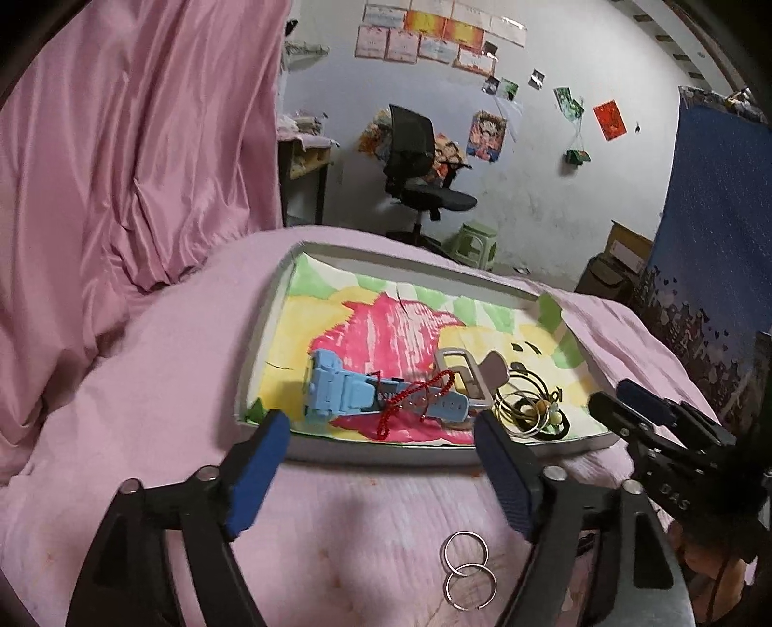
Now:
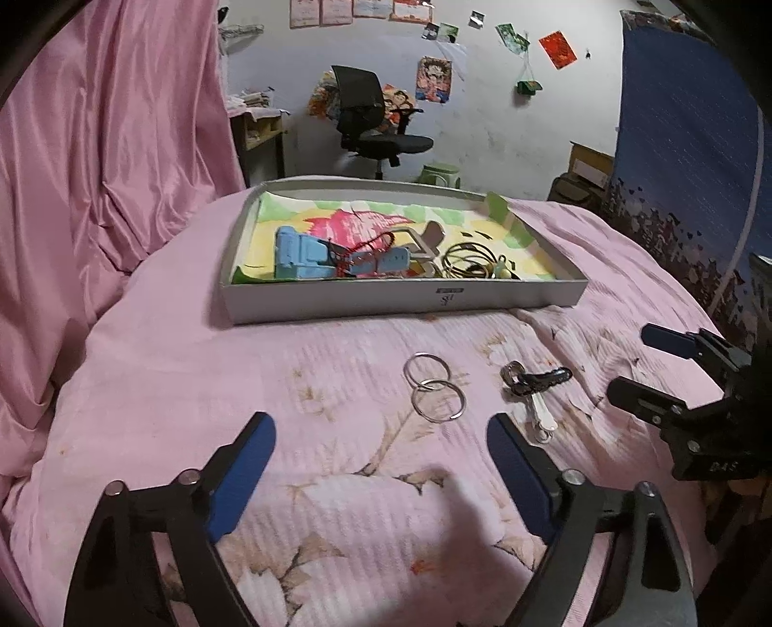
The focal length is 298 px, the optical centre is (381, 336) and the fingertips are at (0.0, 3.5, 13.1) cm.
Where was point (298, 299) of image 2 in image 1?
[331, 452]
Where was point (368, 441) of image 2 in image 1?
out of view
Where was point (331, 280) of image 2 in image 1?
[373, 444]
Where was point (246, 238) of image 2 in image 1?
[272, 326]
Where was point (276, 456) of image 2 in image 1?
out of view
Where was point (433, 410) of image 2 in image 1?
[463, 598]
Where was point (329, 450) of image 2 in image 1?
out of view
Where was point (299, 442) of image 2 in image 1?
out of view
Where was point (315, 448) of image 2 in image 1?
out of view
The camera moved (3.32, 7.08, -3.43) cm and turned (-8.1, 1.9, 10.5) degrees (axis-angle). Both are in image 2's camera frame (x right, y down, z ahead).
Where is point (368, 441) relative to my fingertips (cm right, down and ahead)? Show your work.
Same point in image 1: out of view, so can't triangulate
Estimated depth ≈ 13.2 cm
Right of the camera ≈ -0.6 cm
Down from the camera ≈ 4.9 cm
Offset = (right, down, depth) - fingertips = (-0.6, 4.9, 13.2) - (0.0, 3.5, 13.1) = (-0.6, 1.4, 0.1) cm
Between the fingers? maybe
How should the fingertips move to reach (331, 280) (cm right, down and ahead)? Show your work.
Same point in image 1: (373, 444)
Lens distortion: small
With the camera's turn undone = (373, 444) rotated by (8.1, -1.9, -10.5) degrees = (379, 399)
Disparity in y = 399 - 280 = 119 px
Pixels from centre = 399 - 336 = 63 px
Depth = (focal length · move down - pixels from centre · move ahead) / disparity = (298 · 7.08 - 63 · (-3.43)) / 119 = (2109.84 - (-216.09)) / 119 = 2325.93 / 119 = 19.5 cm
Right of the camera = (x - centre x) · depth / focal length = (331 - 381) · 19.5 / 298 = -3.3 cm
Down from the camera = (y - centre y) · depth / focal length = (280 - 336) · 19.5 / 298 = -3.7 cm
Offset = (right, down, depth) - fingertips = (-3.3, -3.7, 19.5) - (0.0, 3.5, 13.1) = (-3.3, -7.2, 6.4) cm
Between the fingers? no
